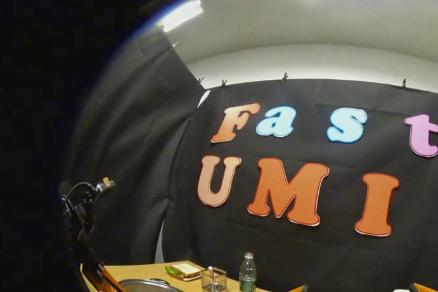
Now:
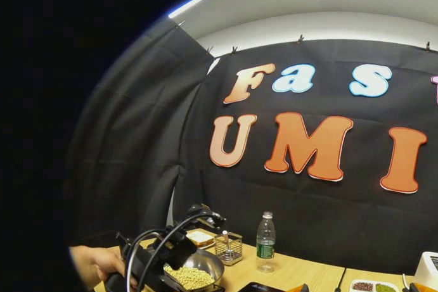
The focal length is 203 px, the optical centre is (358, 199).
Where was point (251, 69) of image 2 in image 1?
[237, 107]
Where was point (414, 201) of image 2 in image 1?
[388, 243]
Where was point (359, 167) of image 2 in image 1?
[335, 213]
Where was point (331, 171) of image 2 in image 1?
[308, 216]
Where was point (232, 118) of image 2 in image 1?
[218, 159]
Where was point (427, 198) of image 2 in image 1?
[400, 240]
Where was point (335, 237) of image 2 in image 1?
[313, 276]
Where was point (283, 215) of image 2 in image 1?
[263, 256]
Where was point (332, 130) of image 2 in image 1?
[309, 177]
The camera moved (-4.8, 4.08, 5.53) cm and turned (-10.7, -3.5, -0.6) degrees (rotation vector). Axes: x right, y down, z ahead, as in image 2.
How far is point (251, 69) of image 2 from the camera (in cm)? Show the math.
Match in image 1: (237, 107)
Lens distortion: too large to triangulate
Estimated depth ≈ 74.5 cm
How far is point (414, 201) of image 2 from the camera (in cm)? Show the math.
Match in image 1: (388, 243)
Lens distortion: too large to triangulate
Estimated depth ≈ 74.6 cm
